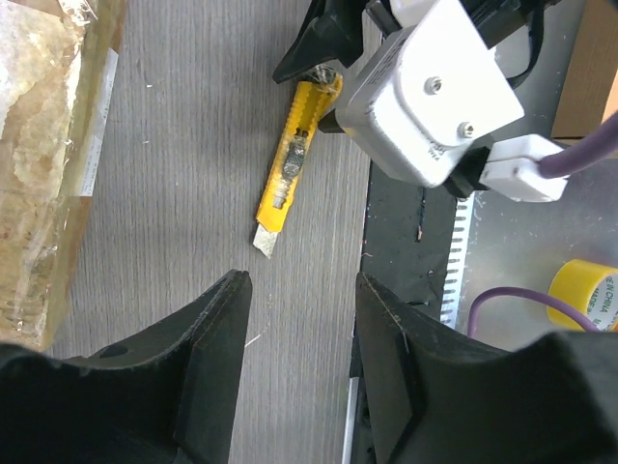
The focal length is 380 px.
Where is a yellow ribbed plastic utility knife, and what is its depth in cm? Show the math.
Pixel: (319, 89)
Endpoints: (253, 243), (327, 67)
Size in the image = √((327 - 253)² + (243 - 67)²) = 191 px
Physical size ≈ 14.1 cm
Depth = focal length · physical size / size in the image = 380 · 14.1 / 191 = 28.1 cm
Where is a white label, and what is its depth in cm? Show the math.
Pixel: (99, 118)
Endpoints: (84, 195), (111, 49)
Size in the image = √((111 - 84)² + (195 - 49)²) = 148 px
Physical size ≈ 7.4 cm
Depth = focal length · physical size / size in the image = 380 · 7.4 / 148 = 19.0 cm
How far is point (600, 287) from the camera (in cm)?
48.3
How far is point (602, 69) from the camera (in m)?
0.370
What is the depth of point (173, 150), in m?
0.251
